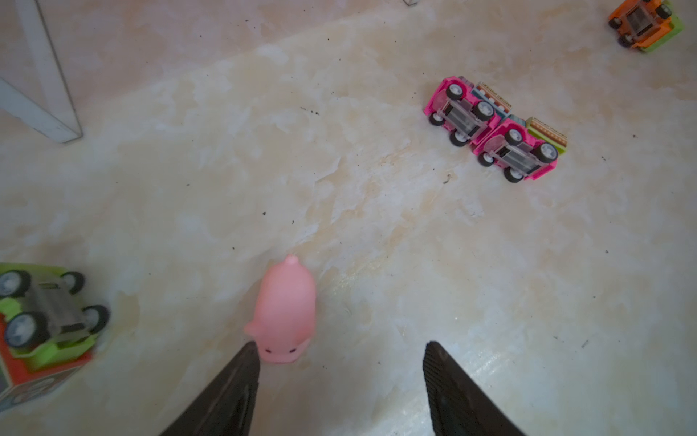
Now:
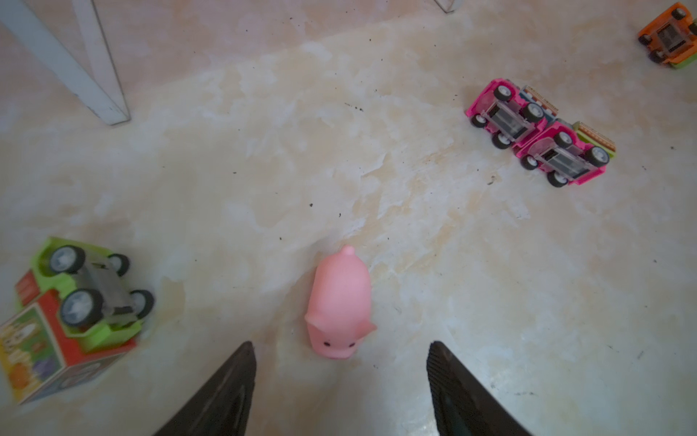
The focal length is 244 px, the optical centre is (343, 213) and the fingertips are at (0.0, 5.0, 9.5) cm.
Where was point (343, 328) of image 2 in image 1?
[282, 335]
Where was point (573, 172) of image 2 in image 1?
[526, 168]
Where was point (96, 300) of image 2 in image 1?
[39, 322]
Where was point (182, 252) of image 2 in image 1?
[136, 266]
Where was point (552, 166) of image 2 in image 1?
[507, 163]
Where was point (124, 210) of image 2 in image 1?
[78, 228]
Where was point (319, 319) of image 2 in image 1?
[258, 329]
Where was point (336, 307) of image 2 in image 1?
[275, 316]
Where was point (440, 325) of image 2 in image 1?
[389, 324]
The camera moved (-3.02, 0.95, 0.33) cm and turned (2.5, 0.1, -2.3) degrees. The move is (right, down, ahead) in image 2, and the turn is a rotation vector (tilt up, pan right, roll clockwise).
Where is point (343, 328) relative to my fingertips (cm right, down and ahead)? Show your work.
Match in image 1: (282, 335)
Lens distortion: small
Without the rotation = (282, 335) rotated by (-2.5, -0.1, 2.3) degrees = (275, 346)
Disparity in x = 275 - 343 = -68 px
Pixels from centre = 275 - 343 = -68 px
Depth = (focal length · move right - pixels from centre · move ahead) / disparity = (244 · (-3.02) - (-68) · 0.33) / (-68) = (-736.88 - (-22.44)) / (-68) = -714.44 / (-68) = 10.5 cm
Right of the camera ≈ 0.0 cm
Down from the camera ≈ 4.6 cm
Offset = (right, down, depth) - fingertips = (0.0, 4.6, 10.5) - (0.0, 5.0, 9.5) = (0.0, -0.4, 1.0) cm
Between the fingers? maybe
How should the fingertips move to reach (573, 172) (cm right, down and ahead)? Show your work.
Match in image 1: (526, 168)
Lens distortion: small
Without the rotation = (526, 168) rotated by (-2.5, -0.1, 2.3) degrees = (526, 186)
Disparity in x = 526 - 573 = -47 px
Pixels from centre = 526 - 343 = 183 px
Depth = (focal length · move right - pixels from centre · move ahead) / disparity = (244 · (-3.02) - 183 · 0.33) / (-47) = (-736.88 - 60.39) / (-47) = -797.27 / (-47) = 17.0 cm
Right of the camera ≈ 16.1 cm
Down from the camera ≈ -2.7 cm
Offset = (right, down, depth) - fingertips = (16.1, -2.7, 17.0) - (0.0, 5.0, 9.5) = (16.1, -7.7, 7.5) cm
Between the fingers? no
